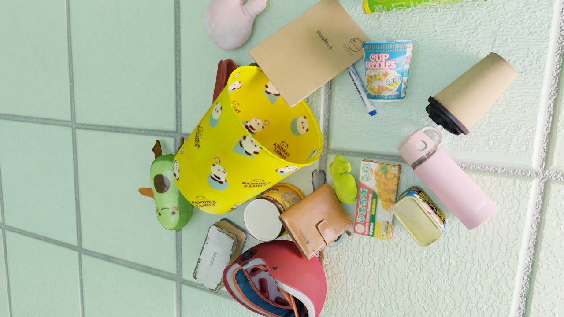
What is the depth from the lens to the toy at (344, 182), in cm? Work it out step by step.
Edge pixels: (337, 155), (349, 204)
Physical size parallel to the image plane: about 10.6 cm
Size in the image = sqrt((349 - 337)^2 + (204 - 155)^2) = 50 px
Focal length: about 400 px
Depth = focal length * physical size / size in the image = 400 * 10.6 / 50 = 84.8 cm
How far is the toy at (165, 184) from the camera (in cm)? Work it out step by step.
Edge pixels: (155, 140), (186, 224)
Physical size parallel to the image plane: about 22.7 cm
Size in the image = sqrt((186 - 155)^2 + (224 - 140)^2) = 90 px
Depth = focal length * physical size / size in the image = 400 * 22.7 / 90 = 100.9 cm
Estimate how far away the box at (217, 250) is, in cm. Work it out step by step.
Edge pixels: (234, 223), (202, 284)
Physical size parallel to the image plane: about 17.2 cm
Size in the image = sqrt((234 - 202)^2 + (284 - 223)^2) = 69 px
Depth = focal length * physical size / size in the image = 400 * 17.2 / 69 = 99.7 cm
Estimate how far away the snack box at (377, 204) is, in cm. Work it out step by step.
Edge pixels: (381, 162), (372, 237)
Physical size parallel to the image plane: about 15.4 cm
Size in the image = sqrt((381 - 372)^2 + (237 - 162)^2) = 76 px
Depth = focal length * physical size / size in the image = 400 * 15.4 / 76 = 81.1 cm
